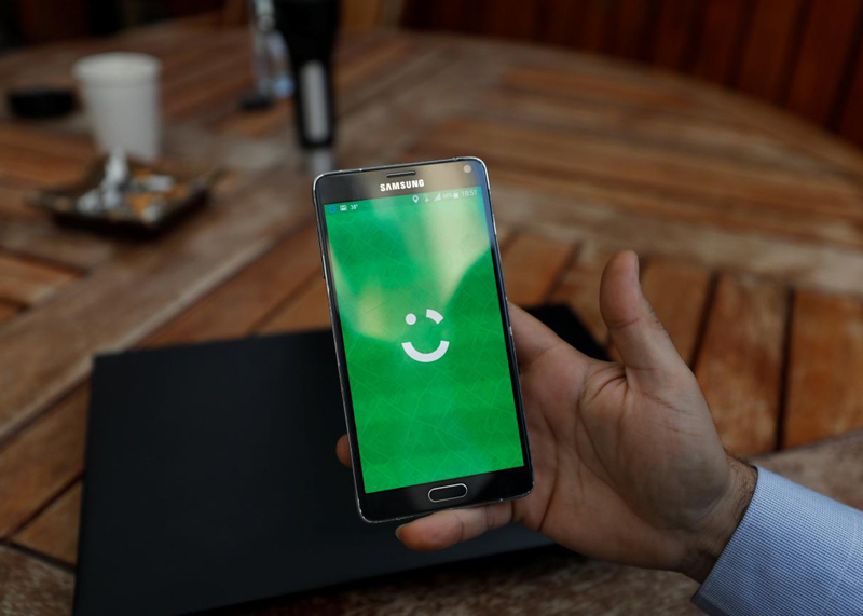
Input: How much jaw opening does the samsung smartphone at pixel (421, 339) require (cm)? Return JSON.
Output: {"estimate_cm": 7.9}
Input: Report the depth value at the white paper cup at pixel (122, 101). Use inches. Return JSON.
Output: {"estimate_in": 30.2}
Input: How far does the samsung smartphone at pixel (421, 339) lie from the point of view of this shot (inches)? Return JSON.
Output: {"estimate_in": 18.0}
